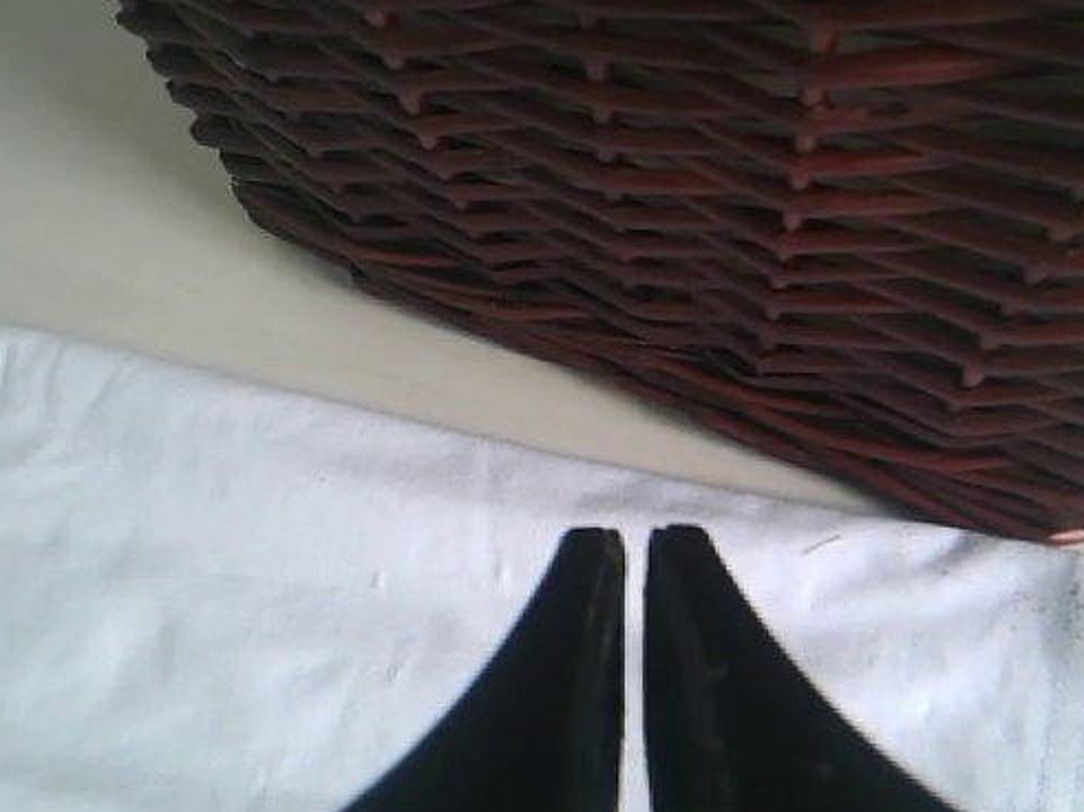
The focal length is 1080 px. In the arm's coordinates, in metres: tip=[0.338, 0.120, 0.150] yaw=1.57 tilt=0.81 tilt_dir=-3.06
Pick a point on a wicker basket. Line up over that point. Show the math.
Wicker basket: pixel (767, 151)
Spot straight below the gripper: (678, 734)
Error right in the image ~ 0.020 m
Error up in the image ~ 0.085 m
Image right, in the arm's axes = (cos(yaw), sin(yaw)) = (cos(1.57), sin(1.57)) = (0.001, 1.000)
Image up, in the arm's axes = (-sin(yaw), cos(yaw)) = (-1.000, 0.001)
Move = error right * image right + error up * image up = 0.020 * (0.001, 1.000) + 0.085 * (-1.000, 0.001) = (-0.085, 0.020) m
Goal = tip + move = (0.338, 0.120) + (-0.085, 0.020) = (0.253, 0.140) m
Distance to move = sqrt((-0.085)**2 + 0.020**2) = 0.087 m
Lined up to begin with (within 0.02 m)? 0.087 >= 0.02, so no
